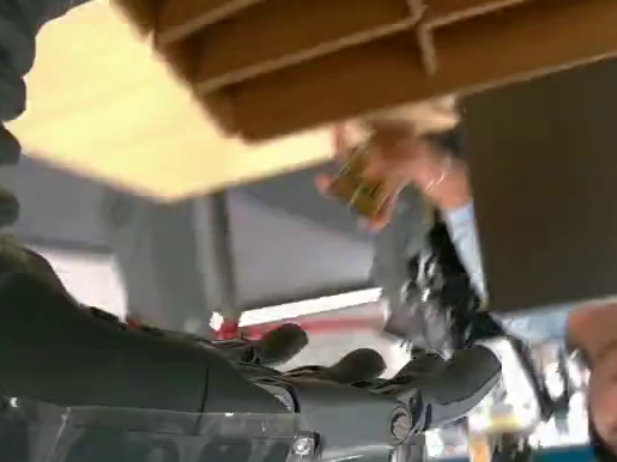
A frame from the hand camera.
How far from the camera would you say the surface at (186, 242) is?

156.5 centimetres

Which is more close to camera, the surface at (524, 200) or the surface at (175, 121)?

the surface at (524, 200)

Looking at this photo, what's the depth of the surface at (201, 146)?

56.8 centimetres

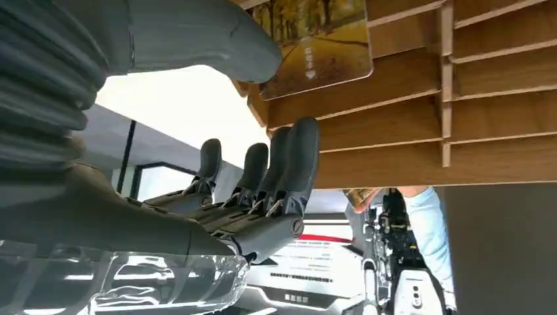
How far from the camera would you say the surface at (266, 113) is?

18.4 centimetres

Which is more close to camera, the surface at (314, 275) or the surface at (412, 256)?

the surface at (412, 256)

Looking at this photo, what's the depth of the surface at (121, 100)?

38.8 centimetres

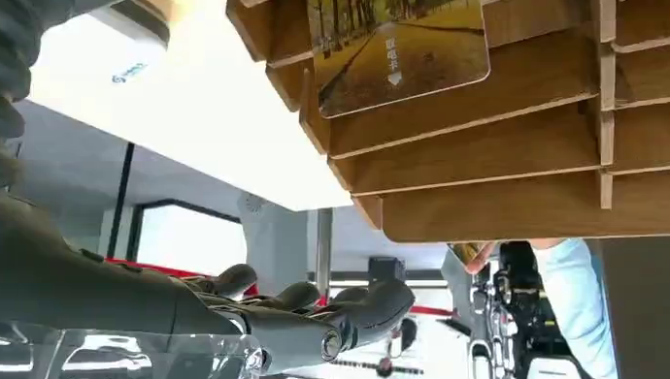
How far from the camera would you say the surface at (267, 238) is?

147.9 centimetres

Which is more close to camera, the surface at (530, 51) or the surface at (424, 2)?

the surface at (424, 2)

Looking at this photo, what's the depth of the surface at (253, 221)?

154.7 centimetres

